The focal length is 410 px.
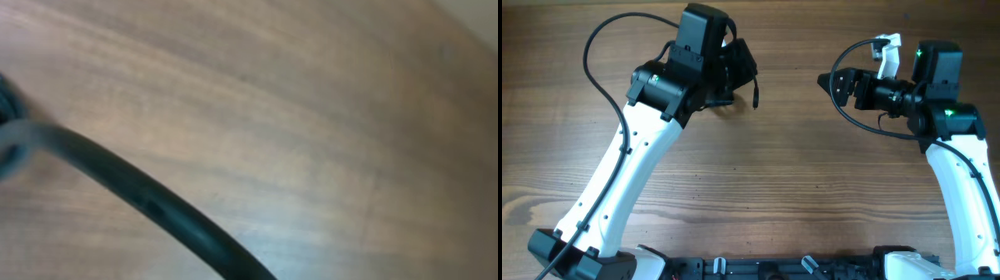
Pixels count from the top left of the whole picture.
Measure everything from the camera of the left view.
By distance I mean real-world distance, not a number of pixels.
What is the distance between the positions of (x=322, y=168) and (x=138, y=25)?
244mm

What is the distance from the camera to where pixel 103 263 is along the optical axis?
1.149 feet

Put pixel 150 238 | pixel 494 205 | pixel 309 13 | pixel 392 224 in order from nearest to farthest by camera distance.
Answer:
pixel 150 238, pixel 309 13, pixel 392 224, pixel 494 205

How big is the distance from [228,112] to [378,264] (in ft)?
0.947

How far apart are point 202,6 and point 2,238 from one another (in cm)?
26.1

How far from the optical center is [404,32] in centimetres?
57.2

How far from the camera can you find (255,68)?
0.440 meters

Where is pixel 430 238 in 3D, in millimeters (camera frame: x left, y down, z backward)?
(-277, 150, -578)

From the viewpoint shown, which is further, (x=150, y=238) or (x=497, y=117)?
(x=497, y=117)

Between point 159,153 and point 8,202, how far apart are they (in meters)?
0.118

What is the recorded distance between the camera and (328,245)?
0.474 metres

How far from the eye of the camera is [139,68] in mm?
379

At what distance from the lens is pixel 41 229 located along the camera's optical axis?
331 mm

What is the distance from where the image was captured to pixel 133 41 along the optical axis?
0.379 meters

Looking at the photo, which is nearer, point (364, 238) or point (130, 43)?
point (130, 43)

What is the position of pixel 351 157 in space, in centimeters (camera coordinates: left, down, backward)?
(-13.1, 2.2, -50.4)

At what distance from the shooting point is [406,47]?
22.60 inches

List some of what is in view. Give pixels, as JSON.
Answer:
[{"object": "strand", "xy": [158, 205]}]
